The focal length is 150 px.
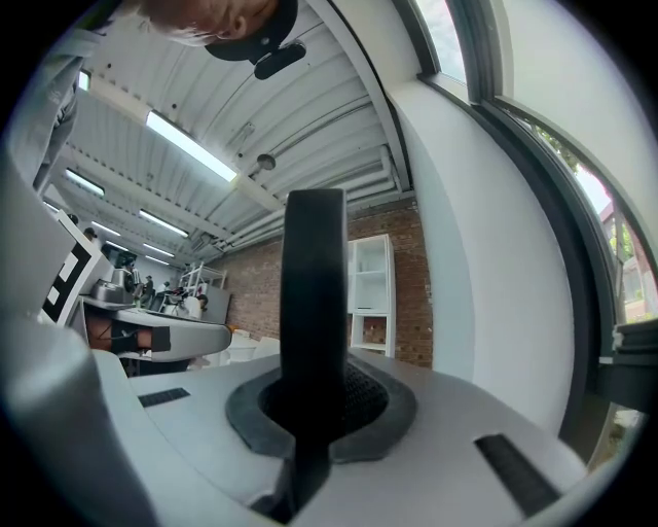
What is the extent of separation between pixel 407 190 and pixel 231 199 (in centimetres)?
269.6

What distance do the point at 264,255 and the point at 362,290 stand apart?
1.968 metres

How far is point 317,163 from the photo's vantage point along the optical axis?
167.0cm

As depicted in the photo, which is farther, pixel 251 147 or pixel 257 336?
pixel 257 336

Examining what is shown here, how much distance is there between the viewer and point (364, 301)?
1376 mm

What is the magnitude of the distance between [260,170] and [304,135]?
78.3 cm

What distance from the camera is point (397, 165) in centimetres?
138.8

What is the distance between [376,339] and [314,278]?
57.32 inches

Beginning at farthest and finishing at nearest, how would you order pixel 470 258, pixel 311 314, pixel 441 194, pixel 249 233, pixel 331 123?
pixel 249 233 > pixel 331 123 > pixel 441 194 > pixel 470 258 > pixel 311 314

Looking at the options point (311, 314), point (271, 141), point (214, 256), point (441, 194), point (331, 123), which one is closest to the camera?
point (311, 314)

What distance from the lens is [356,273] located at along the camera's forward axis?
50.38 inches

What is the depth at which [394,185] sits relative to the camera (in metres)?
1.433

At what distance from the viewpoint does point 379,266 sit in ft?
4.696

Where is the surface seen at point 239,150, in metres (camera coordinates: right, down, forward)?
(-1.092, -1.390, 1.469)

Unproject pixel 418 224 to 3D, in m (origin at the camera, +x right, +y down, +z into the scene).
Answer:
(0.916, -0.416, 1.432)

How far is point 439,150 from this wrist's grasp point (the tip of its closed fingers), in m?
0.574

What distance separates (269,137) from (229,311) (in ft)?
9.868

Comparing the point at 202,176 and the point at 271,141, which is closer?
the point at 271,141

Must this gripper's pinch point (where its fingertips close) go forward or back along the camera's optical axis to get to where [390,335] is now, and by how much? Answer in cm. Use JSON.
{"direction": "forward", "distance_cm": 88.0}

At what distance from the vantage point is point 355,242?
4.562ft

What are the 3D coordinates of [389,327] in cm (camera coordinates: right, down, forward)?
(42.0, 43.7, 100.7)

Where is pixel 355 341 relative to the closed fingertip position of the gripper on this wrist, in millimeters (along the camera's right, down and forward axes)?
(209, 537, 1025)

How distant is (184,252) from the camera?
389.4 cm

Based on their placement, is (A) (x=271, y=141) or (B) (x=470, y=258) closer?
(B) (x=470, y=258)

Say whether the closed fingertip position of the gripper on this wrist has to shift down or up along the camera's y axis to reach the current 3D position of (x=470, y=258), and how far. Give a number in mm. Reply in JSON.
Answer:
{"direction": "up", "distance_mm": 66}

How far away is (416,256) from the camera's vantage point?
4.431 ft

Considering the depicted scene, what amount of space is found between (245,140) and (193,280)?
365.3 cm
